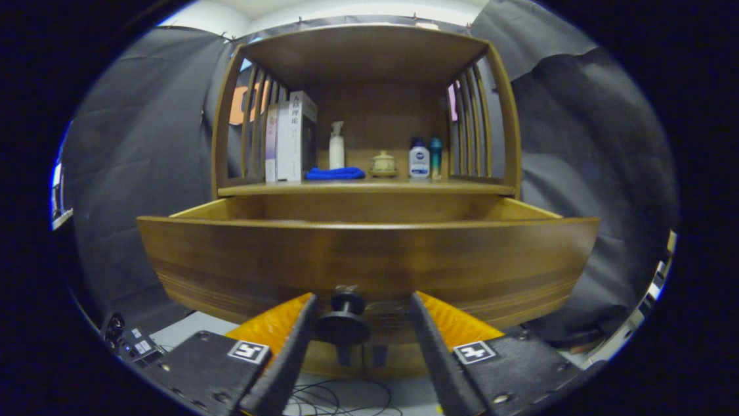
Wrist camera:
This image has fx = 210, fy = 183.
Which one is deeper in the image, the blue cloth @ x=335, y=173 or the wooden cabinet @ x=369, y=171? the wooden cabinet
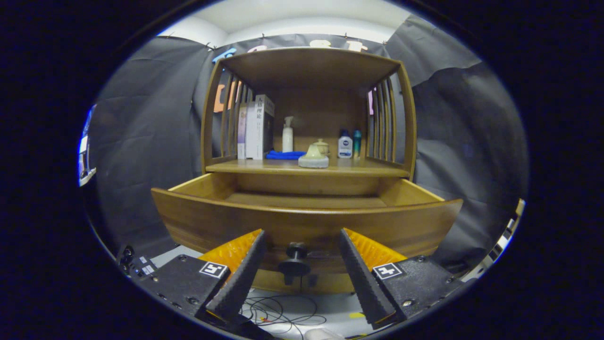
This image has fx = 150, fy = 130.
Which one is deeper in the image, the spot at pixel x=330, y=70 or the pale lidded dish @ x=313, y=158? the spot at pixel x=330, y=70
